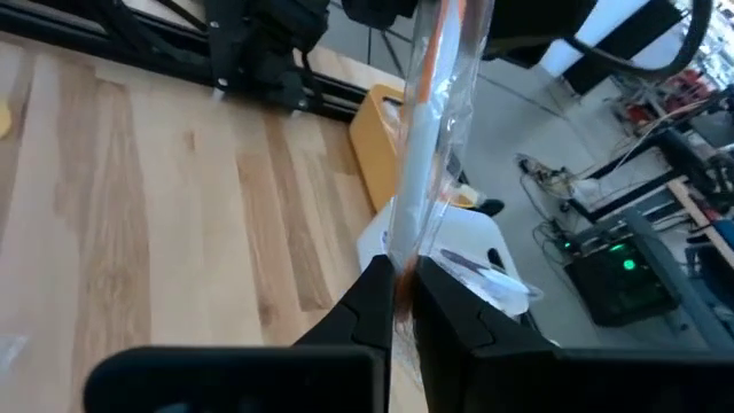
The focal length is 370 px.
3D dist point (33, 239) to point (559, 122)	543.6 cm.
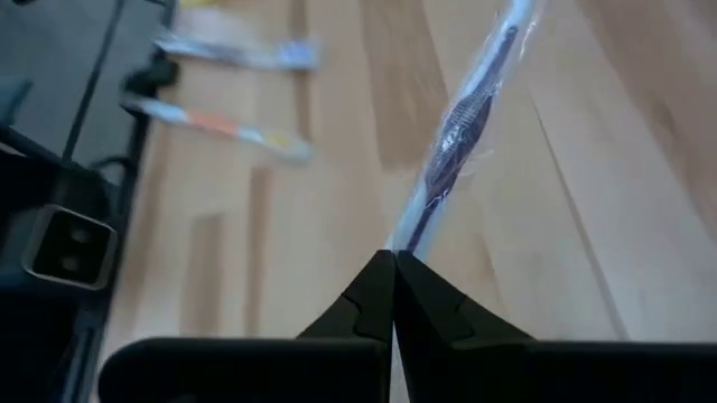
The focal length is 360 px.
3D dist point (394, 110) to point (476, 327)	18.5 cm.
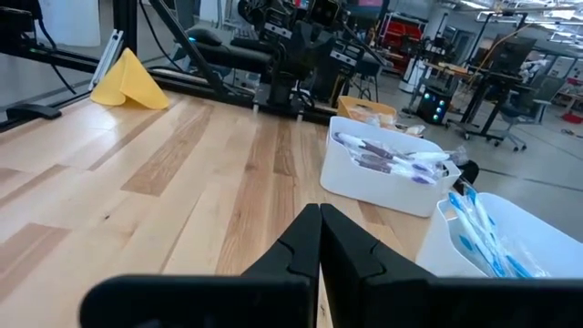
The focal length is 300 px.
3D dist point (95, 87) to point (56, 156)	25.5 cm.
